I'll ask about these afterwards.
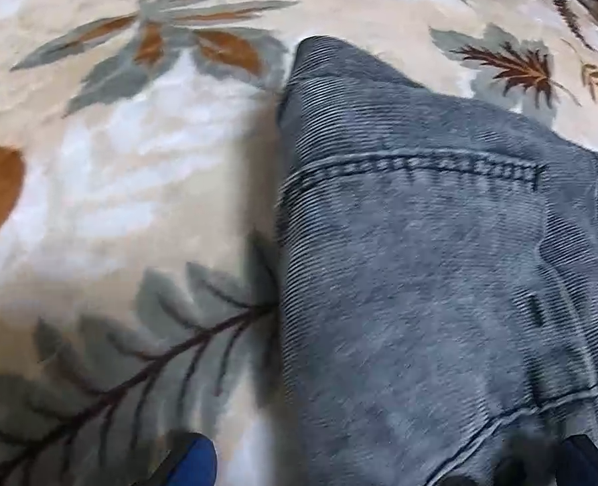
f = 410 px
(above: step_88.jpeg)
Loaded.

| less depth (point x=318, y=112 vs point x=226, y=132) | Point x=318, y=112 |
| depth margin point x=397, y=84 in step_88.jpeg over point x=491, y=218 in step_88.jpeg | 1 inch |
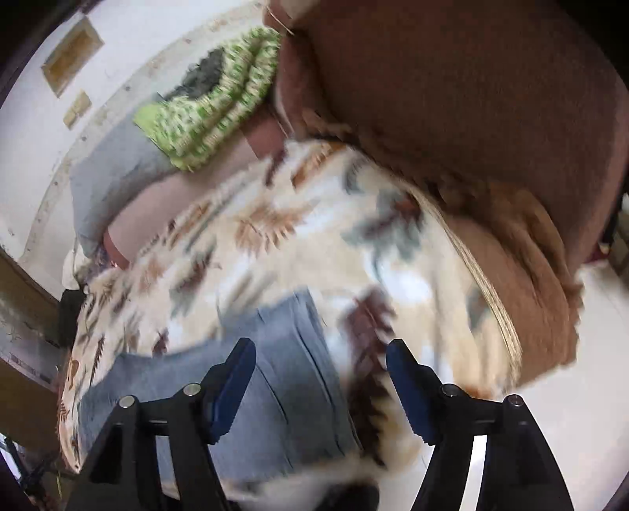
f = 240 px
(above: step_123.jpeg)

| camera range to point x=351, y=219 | 13 inches |
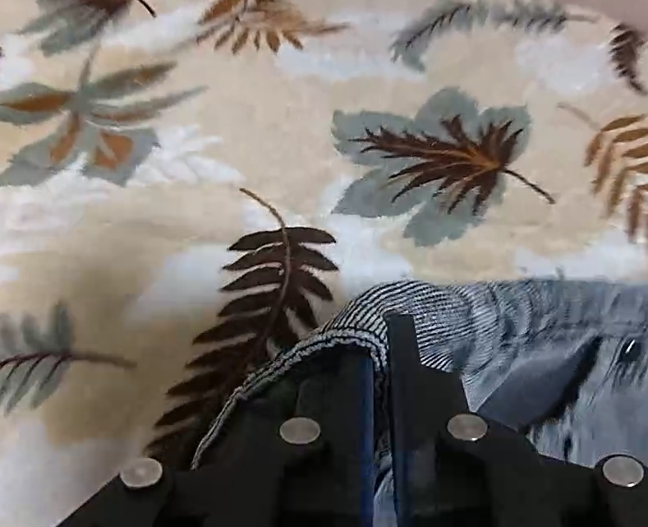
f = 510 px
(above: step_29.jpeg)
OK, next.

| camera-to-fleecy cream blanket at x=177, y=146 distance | 12 inches |
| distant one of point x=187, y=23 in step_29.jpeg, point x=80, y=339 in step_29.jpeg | Point x=187, y=23 in step_29.jpeg |
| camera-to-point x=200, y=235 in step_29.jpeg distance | 11 inches |
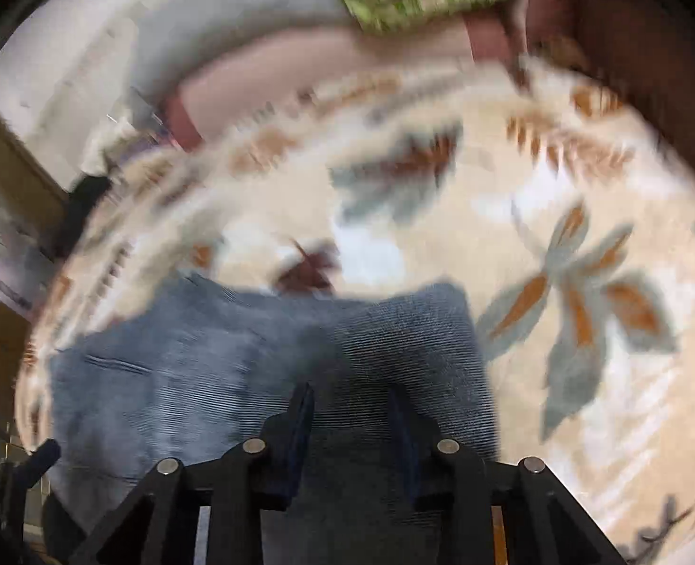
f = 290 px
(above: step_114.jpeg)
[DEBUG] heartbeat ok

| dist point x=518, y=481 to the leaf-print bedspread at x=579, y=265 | 6 inches |
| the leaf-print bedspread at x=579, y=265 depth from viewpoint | 5 inches |
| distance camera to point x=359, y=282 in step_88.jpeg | 4 inches |
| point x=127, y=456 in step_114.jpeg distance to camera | 6 inches |
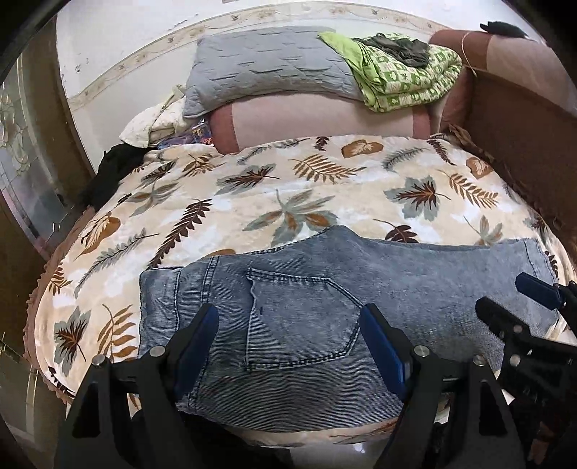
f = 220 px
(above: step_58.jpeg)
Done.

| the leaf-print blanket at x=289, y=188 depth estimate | 18 inches |
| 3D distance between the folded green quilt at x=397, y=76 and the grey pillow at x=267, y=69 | 15 inches |
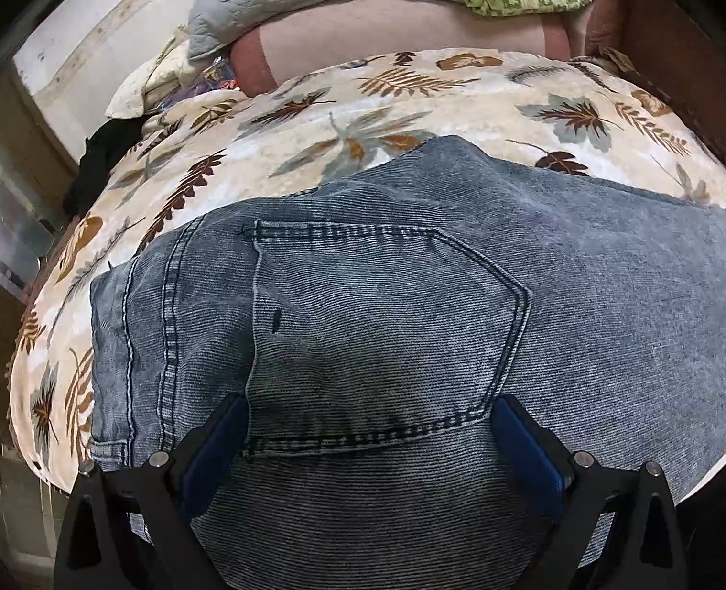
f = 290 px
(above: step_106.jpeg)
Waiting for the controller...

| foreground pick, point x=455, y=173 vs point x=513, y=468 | Point x=513, y=468 |
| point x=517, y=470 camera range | 3 inches |
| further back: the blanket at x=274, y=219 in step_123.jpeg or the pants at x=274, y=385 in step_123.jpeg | The blanket |
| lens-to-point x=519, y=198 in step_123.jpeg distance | 7 inches |
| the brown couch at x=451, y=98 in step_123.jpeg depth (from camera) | 8 inches |
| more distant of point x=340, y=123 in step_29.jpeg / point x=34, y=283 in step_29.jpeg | Point x=340, y=123 in step_29.jpeg |
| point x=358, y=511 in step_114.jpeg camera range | 4 inches |
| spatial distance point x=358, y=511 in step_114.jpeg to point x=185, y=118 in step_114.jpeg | 31 inches |
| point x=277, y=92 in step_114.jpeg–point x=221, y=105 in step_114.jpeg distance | 5 inches |
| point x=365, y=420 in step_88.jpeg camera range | 3 inches |
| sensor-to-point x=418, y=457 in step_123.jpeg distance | 6 inches |
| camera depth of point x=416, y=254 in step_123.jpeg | 10 inches |
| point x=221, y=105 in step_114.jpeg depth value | 21 inches |
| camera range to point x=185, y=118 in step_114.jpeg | 21 inches |
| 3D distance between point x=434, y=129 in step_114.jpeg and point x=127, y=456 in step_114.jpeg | 16 inches |
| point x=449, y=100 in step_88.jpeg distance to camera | 5 inches |
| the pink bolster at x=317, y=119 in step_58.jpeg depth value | 25 inches |
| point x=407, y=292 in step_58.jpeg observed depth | 9 inches |
